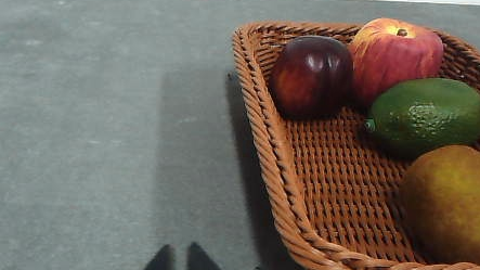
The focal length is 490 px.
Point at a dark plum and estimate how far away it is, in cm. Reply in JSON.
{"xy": [311, 76], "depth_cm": 36.4}
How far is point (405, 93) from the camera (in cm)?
33.6
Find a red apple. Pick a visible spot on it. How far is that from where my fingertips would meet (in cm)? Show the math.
Where the fingertips would meet: at (185, 258), depth ≈ 12.3 cm
Red apple: at (396, 56), depth ≈ 36.4 cm
Ahead = object depth − fingertip depth = 36.4 − 12.3 = 24.1 cm
Right of the fingertips ≈ 15.7 cm
Down from the fingertips ≈ -9.1 cm
Total distance = √(ahead² + right² + down²) = √(24.1² + 15.7² + (-9.1)²) = 30.2 cm
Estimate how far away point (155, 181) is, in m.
0.334
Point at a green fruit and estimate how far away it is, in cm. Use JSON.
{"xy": [427, 113], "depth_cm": 32.5}
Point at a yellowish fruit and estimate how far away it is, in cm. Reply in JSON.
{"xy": [464, 205], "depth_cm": 24.8}
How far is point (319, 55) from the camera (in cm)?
36.7
